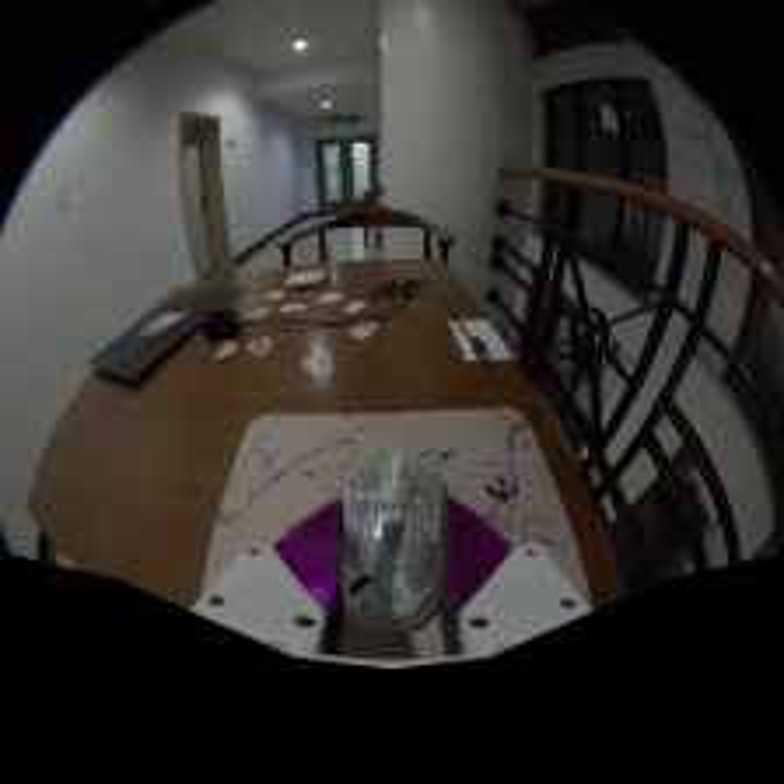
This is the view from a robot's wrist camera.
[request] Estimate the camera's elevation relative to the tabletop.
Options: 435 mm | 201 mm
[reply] 201 mm
